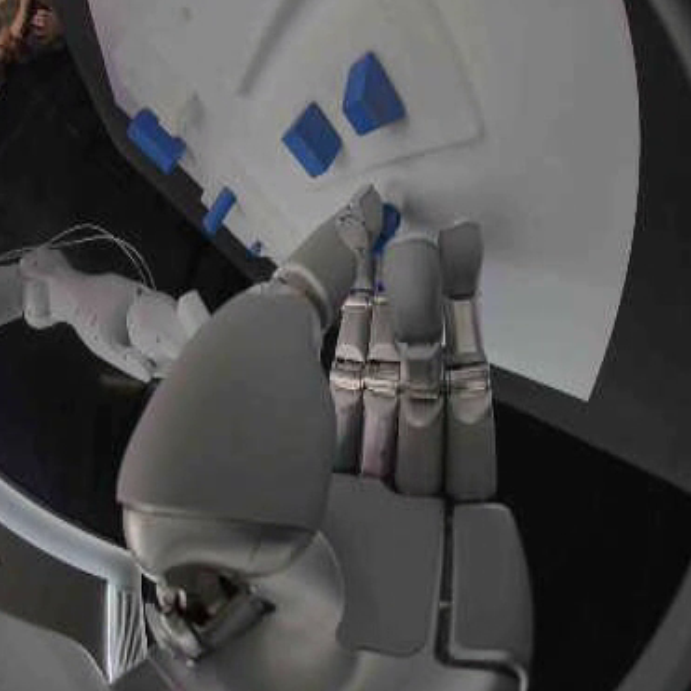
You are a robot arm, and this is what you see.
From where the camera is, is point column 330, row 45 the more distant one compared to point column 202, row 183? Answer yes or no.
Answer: No
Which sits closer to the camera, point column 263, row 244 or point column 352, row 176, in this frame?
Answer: point column 352, row 176
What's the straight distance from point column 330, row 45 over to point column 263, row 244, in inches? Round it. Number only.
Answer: 9
